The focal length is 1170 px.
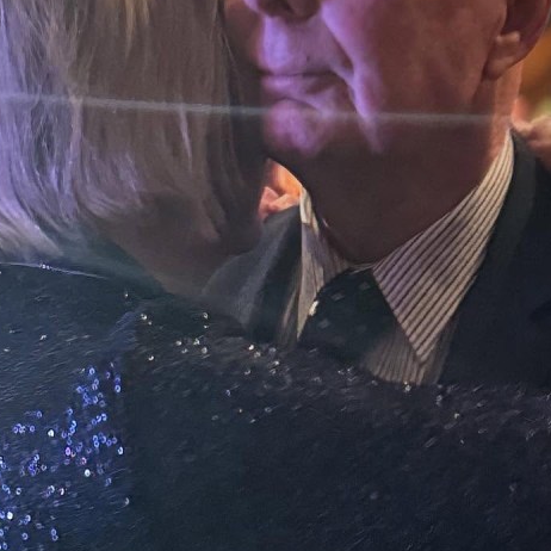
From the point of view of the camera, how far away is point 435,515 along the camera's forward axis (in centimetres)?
58

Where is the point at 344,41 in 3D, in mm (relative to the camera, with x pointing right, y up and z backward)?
(37, 126, -629)

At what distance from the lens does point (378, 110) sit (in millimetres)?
639

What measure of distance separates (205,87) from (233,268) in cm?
11

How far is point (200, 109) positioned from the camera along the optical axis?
0.65m

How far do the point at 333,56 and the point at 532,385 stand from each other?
0.69 ft

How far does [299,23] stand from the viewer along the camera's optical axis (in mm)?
633

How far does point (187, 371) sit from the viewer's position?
58 centimetres

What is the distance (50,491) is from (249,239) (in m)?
0.19

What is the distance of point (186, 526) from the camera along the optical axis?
0.58m

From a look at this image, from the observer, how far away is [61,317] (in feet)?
2.05

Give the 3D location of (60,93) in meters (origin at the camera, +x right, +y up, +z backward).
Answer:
(-0.11, 0.10, -0.63)

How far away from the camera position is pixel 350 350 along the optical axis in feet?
2.19

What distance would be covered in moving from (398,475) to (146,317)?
15 centimetres

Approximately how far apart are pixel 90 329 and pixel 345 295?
0.16 m

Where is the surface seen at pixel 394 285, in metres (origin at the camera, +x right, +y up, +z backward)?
(0.07, -0.01, -0.69)

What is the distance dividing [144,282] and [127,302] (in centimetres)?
2

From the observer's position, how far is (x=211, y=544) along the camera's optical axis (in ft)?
1.93
